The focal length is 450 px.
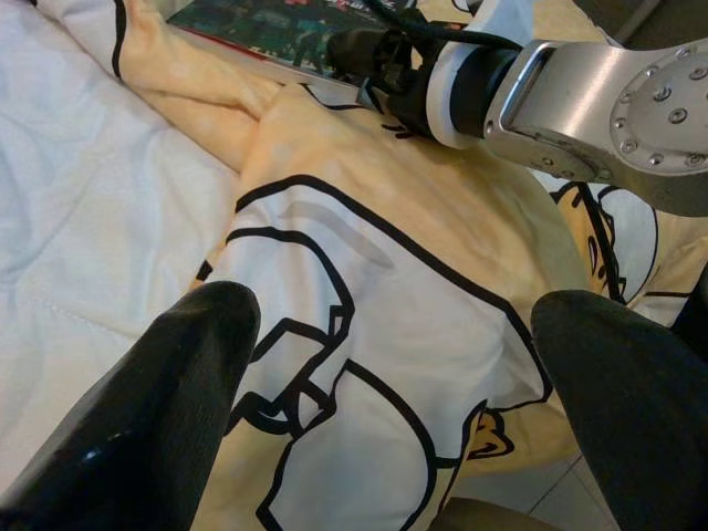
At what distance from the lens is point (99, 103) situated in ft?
0.88

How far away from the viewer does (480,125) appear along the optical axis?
236 mm

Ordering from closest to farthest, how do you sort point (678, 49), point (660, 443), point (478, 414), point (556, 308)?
point (660, 443) < point (556, 308) < point (678, 49) < point (478, 414)

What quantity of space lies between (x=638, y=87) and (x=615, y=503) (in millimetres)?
164

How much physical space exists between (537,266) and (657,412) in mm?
216

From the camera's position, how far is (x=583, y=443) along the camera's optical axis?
8.4 cm

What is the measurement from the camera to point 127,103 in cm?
27.4

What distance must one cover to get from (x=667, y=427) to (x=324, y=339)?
17.6cm

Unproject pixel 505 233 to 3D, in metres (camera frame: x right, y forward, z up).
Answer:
(0.088, 0.269, 0.020)

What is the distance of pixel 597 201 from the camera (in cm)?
40.5

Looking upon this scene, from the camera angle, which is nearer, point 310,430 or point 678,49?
point 678,49

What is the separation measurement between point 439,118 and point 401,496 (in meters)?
0.20

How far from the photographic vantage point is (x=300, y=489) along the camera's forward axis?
0.22 metres

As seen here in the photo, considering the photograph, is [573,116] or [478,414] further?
[478,414]

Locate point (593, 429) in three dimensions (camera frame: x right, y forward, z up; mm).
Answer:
(42, 80, -29)

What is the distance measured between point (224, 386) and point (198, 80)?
0.24m

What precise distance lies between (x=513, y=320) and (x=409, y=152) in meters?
0.12

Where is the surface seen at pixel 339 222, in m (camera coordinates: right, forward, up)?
(-0.010, 0.243, 0.024)

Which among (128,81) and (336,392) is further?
(128,81)

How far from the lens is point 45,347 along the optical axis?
201 mm

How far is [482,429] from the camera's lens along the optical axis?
33.3 cm

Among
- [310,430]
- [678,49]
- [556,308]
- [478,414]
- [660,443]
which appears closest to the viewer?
[660,443]

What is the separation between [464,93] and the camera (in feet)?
0.77
